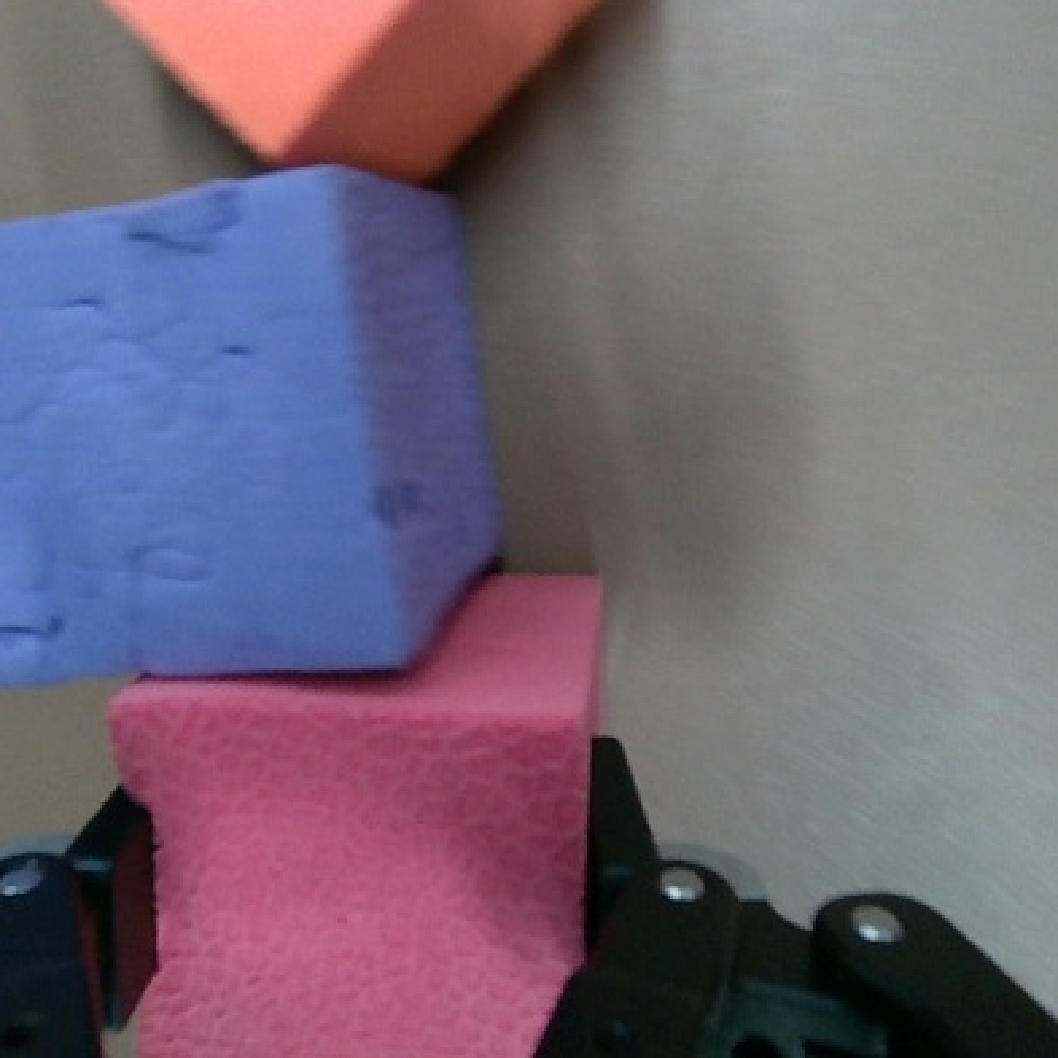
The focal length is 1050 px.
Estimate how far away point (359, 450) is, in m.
0.120
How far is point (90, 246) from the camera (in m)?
0.124
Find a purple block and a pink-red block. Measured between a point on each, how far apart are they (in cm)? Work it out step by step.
Purple block: pixel (203, 426), depth ≈ 12.4 cm
Pink-red block: pixel (375, 838), depth ≈ 12.7 cm
Difference across the image ≈ 5.4 cm
Depth difference = 12.7 − 12.4 = 0.3 cm
Total distance = √(difference across the image² + depth difference²) = √(5.4² + 0.3²) = 5.4 cm
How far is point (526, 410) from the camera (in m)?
0.176
